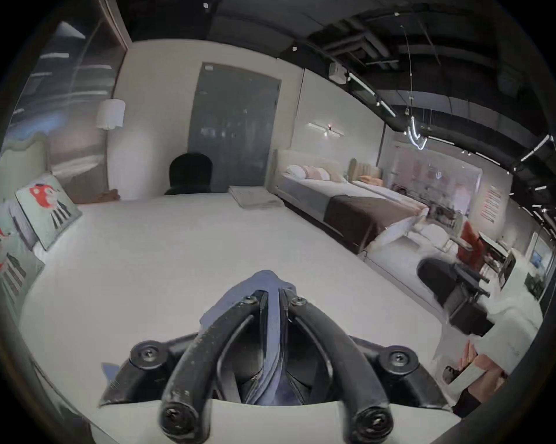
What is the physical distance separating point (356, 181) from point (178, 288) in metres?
4.502

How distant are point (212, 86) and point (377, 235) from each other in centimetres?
300.2

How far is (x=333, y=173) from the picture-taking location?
319.1cm

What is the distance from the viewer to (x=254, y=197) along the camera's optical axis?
1.125 m

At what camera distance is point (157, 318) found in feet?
0.906

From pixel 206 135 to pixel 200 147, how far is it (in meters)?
0.211

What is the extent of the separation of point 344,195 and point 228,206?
1.492m

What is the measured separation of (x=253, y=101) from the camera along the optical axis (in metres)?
2.278

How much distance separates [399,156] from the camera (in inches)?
197.58

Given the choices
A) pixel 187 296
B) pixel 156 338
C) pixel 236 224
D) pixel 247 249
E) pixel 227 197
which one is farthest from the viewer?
pixel 227 197

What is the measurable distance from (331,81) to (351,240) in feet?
11.697

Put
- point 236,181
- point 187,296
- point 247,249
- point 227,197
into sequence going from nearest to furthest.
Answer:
point 187,296 < point 247,249 < point 227,197 < point 236,181

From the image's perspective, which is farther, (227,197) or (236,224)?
(227,197)

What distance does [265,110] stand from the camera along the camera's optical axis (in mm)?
2448

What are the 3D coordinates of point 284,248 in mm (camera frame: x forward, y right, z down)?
(670, 29, 108)

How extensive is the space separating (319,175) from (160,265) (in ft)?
9.543

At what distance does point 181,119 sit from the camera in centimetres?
185.7

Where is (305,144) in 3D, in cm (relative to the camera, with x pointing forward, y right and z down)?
(311.9, 56.4, -158.4)

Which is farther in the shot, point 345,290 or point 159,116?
point 159,116

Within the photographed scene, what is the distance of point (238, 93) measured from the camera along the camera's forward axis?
2.089 metres

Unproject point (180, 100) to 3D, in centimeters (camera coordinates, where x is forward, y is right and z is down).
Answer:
(170.9, -141.7, -177.1)

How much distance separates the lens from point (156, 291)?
0.343 meters
